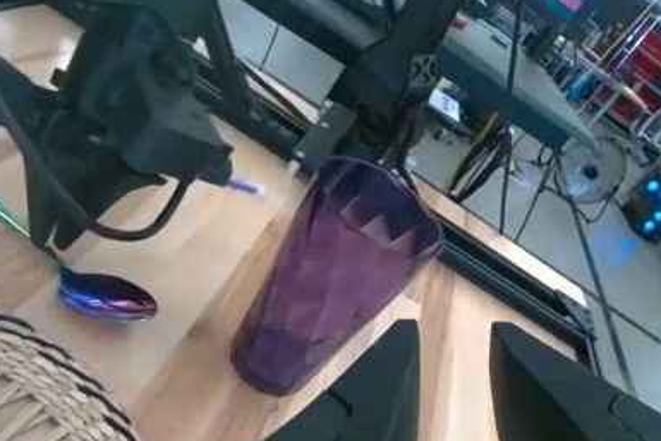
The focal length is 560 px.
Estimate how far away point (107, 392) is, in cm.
31.8
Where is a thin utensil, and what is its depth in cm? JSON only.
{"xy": [98, 296], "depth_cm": 34.3}
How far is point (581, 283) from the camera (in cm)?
326.7
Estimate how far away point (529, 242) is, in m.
3.283
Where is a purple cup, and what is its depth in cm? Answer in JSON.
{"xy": [342, 261], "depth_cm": 31.4}
